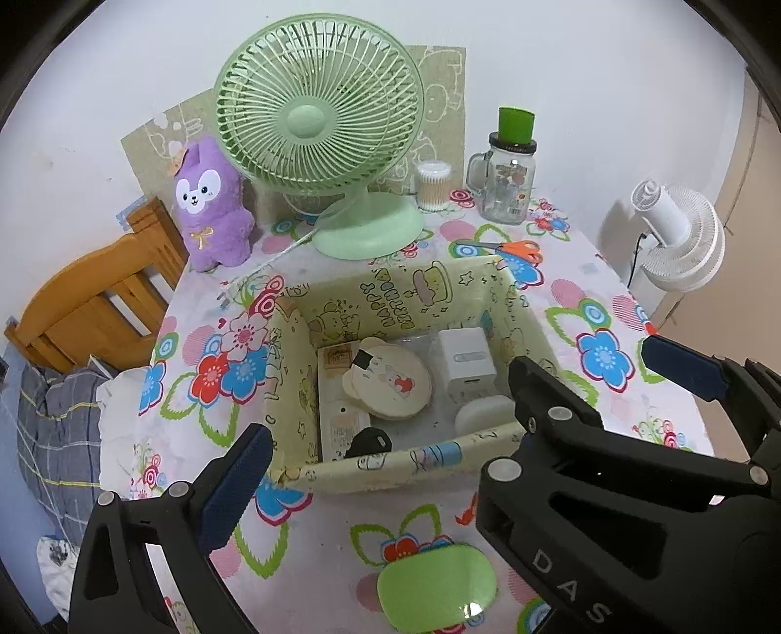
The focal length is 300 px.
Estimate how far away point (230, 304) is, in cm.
38.0
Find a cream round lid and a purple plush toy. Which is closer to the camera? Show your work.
Cream round lid: pixel (391, 384), depth ~ 25.9 cm
Purple plush toy: pixel (215, 221), depth ~ 36.9 cm
Comparison: 25.9 < 36.9
Answer: cream round lid
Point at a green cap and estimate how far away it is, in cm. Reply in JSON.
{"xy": [516, 124], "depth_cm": 30.4}
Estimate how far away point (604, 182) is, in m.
0.527
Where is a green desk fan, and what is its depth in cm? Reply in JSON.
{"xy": [321, 95], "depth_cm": 18.9}
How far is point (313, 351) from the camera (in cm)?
28.0
